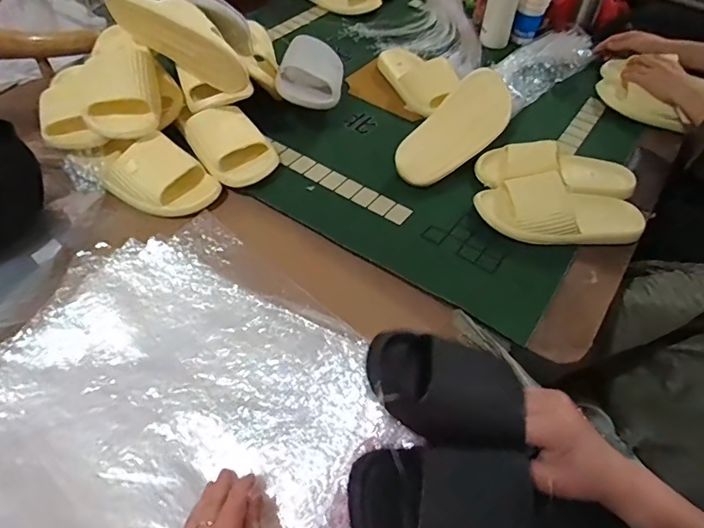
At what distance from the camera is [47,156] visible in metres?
0.761

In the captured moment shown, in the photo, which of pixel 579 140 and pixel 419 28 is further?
pixel 419 28

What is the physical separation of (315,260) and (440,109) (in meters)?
0.333

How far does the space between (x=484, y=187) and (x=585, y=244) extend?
0.174m

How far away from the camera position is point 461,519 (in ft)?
1.126

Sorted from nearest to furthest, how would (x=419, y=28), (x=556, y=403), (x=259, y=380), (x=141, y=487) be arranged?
(x=556, y=403)
(x=141, y=487)
(x=259, y=380)
(x=419, y=28)

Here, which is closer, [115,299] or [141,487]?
[141,487]

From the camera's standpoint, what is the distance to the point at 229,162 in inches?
29.65

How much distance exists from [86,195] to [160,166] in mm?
115

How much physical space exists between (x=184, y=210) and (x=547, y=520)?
0.600 meters

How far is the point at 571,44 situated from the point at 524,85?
18.9 cm

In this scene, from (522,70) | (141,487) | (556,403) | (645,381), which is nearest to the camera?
(556,403)

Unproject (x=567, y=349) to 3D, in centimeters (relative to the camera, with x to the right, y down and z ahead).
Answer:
(26.8, 10.6, 58.5)

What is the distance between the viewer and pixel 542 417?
376 mm

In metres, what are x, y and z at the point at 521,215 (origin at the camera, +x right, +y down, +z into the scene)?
(0.246, -0.070, 0.687)

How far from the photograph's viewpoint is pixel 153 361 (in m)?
0.547

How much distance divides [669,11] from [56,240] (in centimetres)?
126.9

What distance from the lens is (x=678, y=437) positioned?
29.30 inches

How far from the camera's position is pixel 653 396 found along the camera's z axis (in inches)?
31.27

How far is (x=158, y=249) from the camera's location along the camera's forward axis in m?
0.619

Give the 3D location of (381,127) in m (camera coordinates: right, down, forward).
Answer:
(0.054, -0.248, 0.881)

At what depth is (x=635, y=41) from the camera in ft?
3.215

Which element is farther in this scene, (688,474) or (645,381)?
(645,381)
